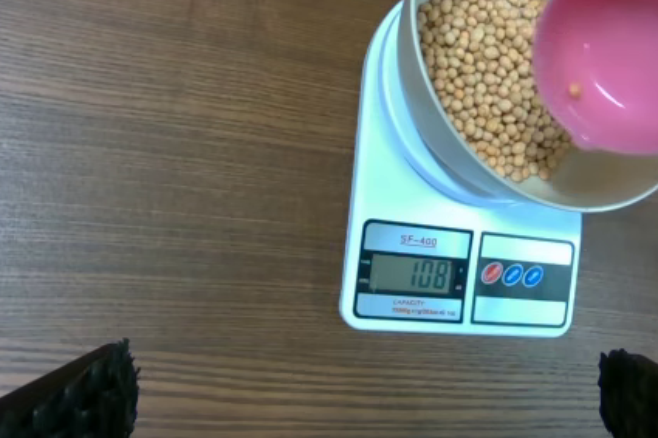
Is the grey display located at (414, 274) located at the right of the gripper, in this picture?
yep
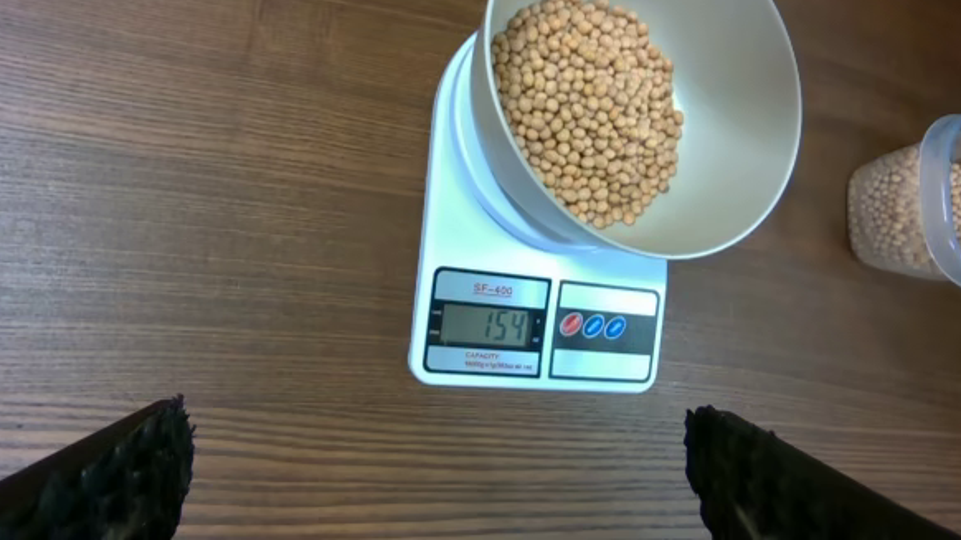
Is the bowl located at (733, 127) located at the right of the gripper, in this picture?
yep
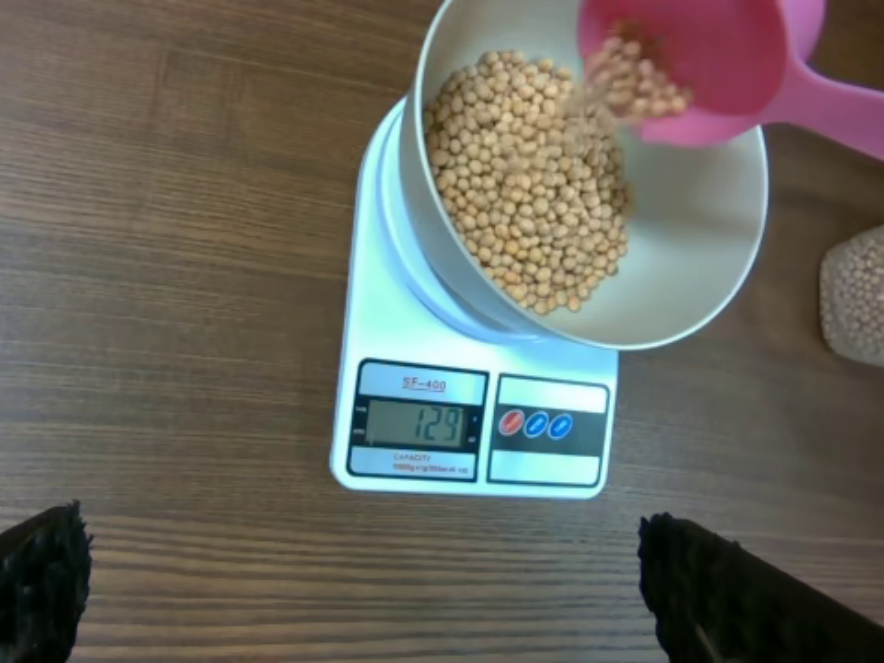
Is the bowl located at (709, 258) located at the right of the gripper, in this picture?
yep
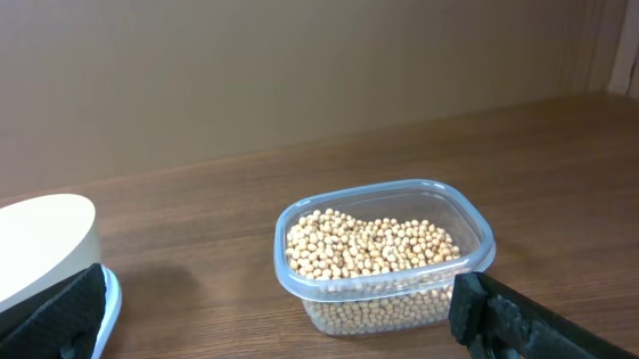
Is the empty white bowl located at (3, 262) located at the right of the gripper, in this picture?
nope
